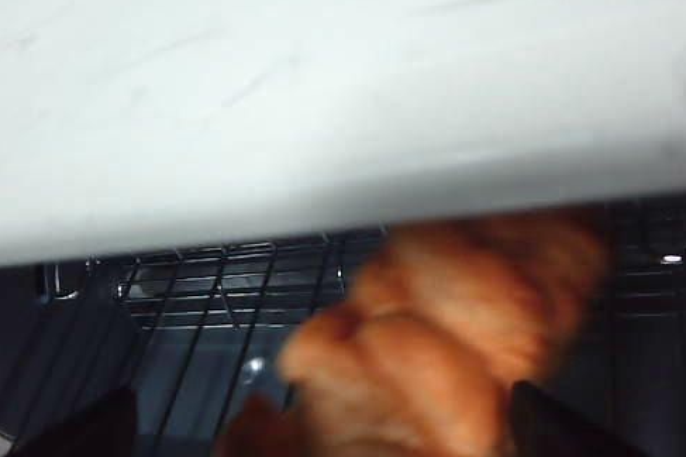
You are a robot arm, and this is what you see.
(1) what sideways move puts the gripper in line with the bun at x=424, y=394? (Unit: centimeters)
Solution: right 2.0
